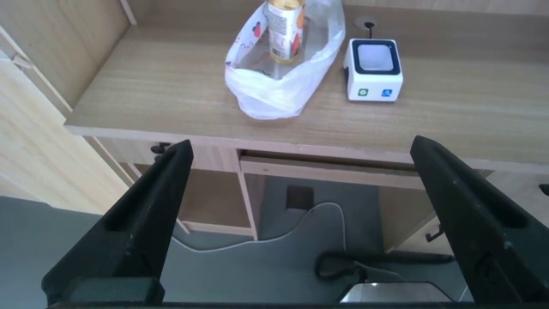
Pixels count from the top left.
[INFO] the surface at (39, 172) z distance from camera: 0.860 metres
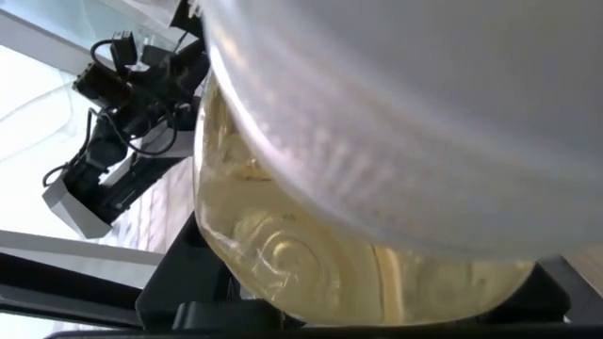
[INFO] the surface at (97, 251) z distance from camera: 1.744 metres
